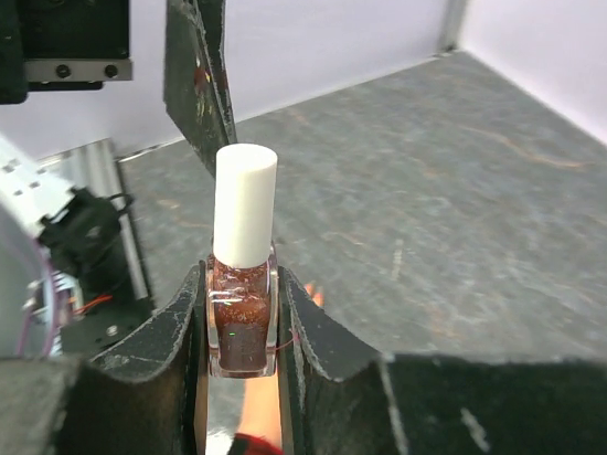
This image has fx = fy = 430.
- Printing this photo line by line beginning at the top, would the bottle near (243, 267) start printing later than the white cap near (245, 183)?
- yes
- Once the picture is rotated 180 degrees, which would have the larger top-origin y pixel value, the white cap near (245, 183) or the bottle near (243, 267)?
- the white cap
